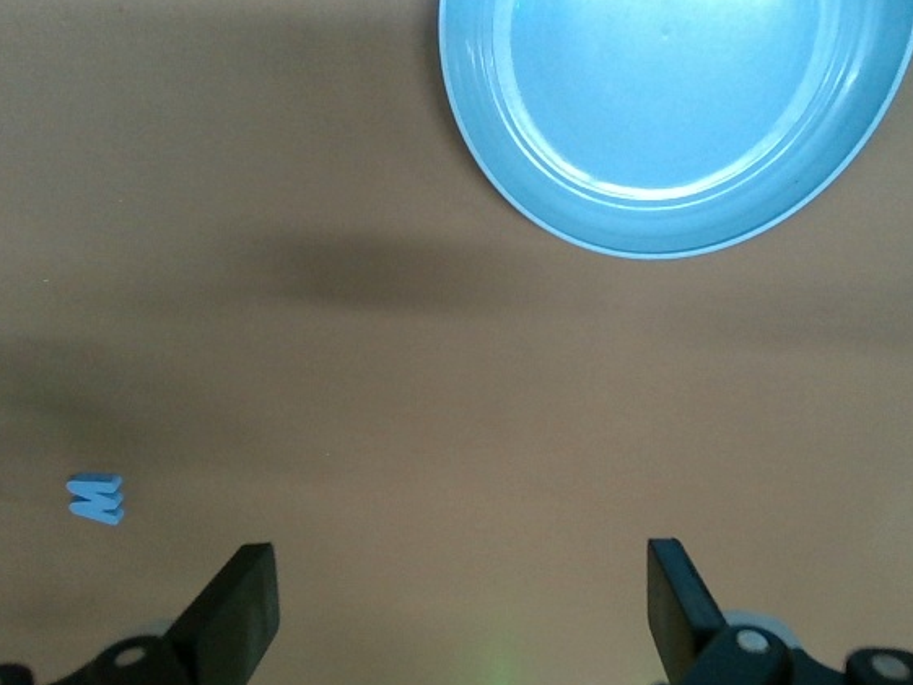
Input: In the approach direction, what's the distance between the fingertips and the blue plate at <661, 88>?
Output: around 5.5 in
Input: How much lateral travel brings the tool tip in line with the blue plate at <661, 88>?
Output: 3.3 in to the right
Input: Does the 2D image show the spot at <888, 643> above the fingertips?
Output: no
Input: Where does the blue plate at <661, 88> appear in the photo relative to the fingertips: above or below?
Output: above
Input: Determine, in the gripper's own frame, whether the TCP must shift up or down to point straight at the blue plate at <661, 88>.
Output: up
